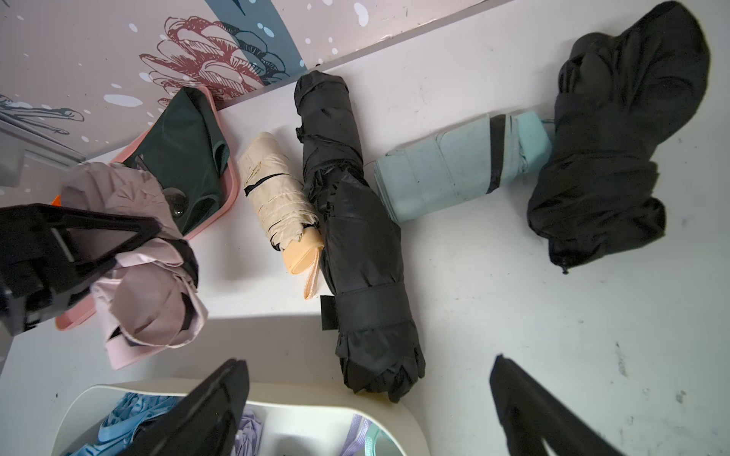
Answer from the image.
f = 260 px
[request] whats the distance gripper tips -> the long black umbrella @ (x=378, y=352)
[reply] 109 millimetres
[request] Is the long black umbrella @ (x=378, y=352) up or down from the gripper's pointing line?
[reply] down
